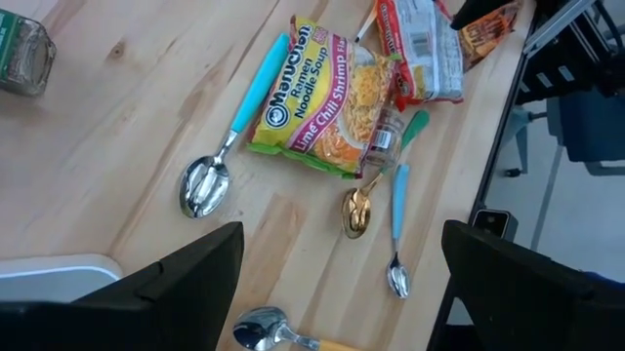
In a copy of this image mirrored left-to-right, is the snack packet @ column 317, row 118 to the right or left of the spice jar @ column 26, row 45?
left
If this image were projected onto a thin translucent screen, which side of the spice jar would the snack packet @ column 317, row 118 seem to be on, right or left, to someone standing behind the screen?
left
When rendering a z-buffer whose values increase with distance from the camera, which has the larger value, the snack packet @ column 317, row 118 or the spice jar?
the snack packet
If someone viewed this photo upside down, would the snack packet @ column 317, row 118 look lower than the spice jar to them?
no
